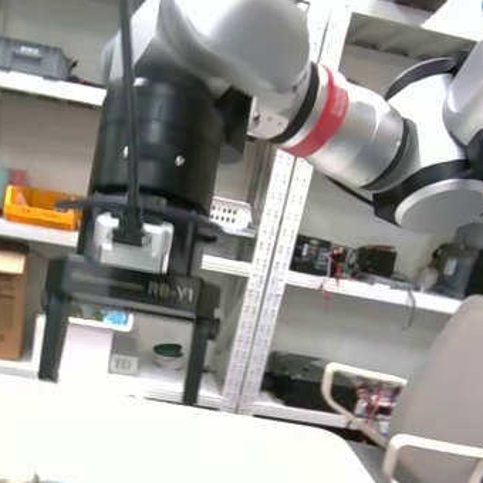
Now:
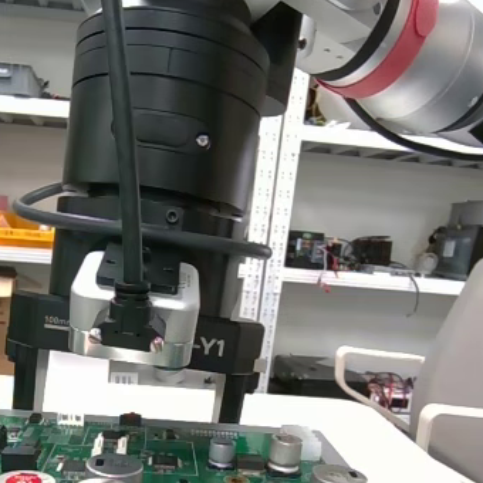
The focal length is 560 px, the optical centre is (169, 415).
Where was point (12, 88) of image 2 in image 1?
[41, 69]
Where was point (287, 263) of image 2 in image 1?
[292, 267]
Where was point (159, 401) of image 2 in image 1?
[155, 417]
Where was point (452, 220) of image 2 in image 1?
[456, 239]
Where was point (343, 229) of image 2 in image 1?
[350, 236]
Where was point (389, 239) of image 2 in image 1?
[394, 250]
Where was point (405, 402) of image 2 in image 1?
[390, 410]
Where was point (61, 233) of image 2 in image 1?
moved
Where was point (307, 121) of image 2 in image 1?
hidden
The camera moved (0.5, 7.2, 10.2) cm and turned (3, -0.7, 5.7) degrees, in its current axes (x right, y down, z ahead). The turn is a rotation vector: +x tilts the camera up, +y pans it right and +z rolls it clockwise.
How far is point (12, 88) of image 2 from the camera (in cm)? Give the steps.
Same point in image 1: (41, 69)
Lens distortion: too large to triangulate
Depth ≈ 203.2 cm
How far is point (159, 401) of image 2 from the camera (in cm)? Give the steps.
Same point in image 1: (155, 417)
Lens distortion: small
With the camera's turn undone = (155, 417) rotated by (-3, 0.7, -5.7) degrees = (164, 447)
Disparity in y = 447 - 401 = 46 px
Pixels from centre = 447 - 415 = 32 px
Depth = (focal length * move down - pixels from centre * move ahead) / disparity = (560 * 7.2 - 32 * 10.2) / 46 = (4032 - 326.4) / 46 = 3705.6 / 46 = 80.6 cm
